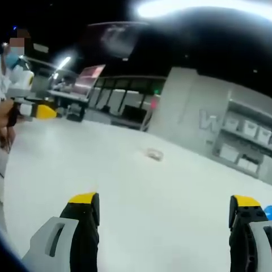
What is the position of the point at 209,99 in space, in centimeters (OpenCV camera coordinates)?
(177.9, -96.3, 249.4)

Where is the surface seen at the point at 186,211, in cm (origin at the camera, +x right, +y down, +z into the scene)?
(8.3, 13.5, 17.1)

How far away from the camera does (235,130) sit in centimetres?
158.9

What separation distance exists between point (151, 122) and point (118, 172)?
118.21 inches

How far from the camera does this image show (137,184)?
0.762 ft

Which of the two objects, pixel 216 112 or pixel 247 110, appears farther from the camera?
pixel 216 112

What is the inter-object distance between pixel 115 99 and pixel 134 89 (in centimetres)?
86.1

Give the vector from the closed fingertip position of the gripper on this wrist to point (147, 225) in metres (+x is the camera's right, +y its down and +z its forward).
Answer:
(-0.028, 0.056, 0.006)

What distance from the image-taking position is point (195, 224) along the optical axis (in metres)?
0.14

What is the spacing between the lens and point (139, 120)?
3.33 metres

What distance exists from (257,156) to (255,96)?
1.54 meters

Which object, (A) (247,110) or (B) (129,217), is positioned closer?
(B) (129,217)

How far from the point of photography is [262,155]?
1.57 metres

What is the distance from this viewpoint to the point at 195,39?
1716mm

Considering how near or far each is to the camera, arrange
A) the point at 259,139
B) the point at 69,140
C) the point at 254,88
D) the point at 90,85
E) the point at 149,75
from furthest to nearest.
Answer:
the point at 149,75
the point at 254,88
the point at 259,139
the point at 90,85
the point at 69,140

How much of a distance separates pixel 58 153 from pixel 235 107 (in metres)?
2.74

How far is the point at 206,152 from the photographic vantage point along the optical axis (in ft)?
7.99

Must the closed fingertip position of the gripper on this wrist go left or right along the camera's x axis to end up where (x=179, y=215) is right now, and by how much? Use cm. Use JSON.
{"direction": "right", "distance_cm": 2.9}

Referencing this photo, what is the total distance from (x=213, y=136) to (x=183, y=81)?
1.64m

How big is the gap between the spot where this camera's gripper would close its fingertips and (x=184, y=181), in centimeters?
22.9

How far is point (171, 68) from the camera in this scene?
10.021ft

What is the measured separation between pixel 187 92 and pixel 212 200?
9.799 feet

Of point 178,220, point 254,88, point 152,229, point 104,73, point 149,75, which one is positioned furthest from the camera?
point 104,73

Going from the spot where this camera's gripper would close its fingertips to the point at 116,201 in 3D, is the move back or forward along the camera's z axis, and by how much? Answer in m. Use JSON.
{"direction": "forward", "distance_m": 0.042}

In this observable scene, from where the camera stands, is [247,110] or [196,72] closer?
[247,110]

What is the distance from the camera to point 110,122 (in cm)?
239.5

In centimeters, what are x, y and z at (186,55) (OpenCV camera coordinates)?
(115.1, -207.8, 234.3)
